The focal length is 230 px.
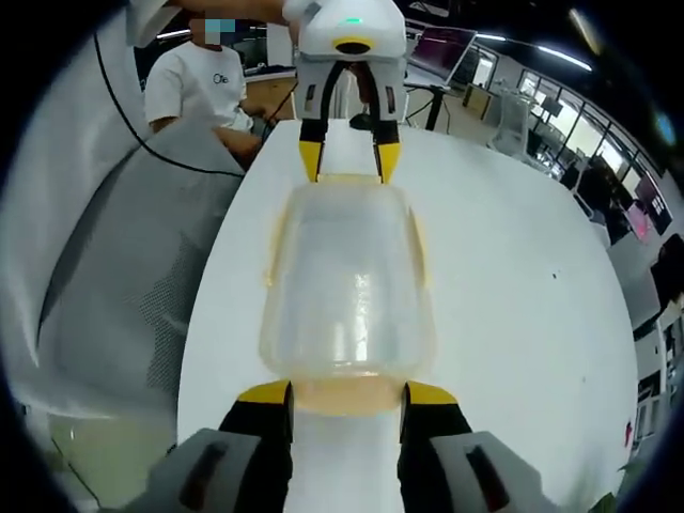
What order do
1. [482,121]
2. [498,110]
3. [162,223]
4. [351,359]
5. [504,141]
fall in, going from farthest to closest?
[482,121]
[498,110]
[504,141]
[162,223]
[351,359]

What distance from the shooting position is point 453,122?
2330mm

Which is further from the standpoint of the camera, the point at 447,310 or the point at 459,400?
the point at 447,310

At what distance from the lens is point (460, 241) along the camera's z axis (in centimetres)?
30.8

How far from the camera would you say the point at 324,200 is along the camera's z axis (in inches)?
8.44

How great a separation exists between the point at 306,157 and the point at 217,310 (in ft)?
0.635

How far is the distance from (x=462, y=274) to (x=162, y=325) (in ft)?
1.319

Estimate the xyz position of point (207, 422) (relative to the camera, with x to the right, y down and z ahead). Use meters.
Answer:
(-0.141, 0.158, 0.163)

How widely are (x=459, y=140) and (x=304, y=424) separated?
0.752 meters

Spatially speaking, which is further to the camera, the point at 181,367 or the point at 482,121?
the point at 482,121

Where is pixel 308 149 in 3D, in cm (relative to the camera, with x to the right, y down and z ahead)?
(-3.2, -11.4, 18.6)

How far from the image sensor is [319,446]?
6.54 inches

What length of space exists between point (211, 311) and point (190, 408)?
0.391 ft

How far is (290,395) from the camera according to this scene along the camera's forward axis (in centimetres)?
8.8

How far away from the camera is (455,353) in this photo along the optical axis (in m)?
0.221

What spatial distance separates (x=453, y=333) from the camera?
0.763 ft

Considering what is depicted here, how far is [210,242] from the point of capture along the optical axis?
306 mm

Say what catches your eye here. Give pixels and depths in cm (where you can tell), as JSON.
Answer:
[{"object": "chair", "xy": [118, 289]}, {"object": "table", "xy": [524, 289], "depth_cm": 27.0}, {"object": "white T-shirt", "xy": [198, 91]}]
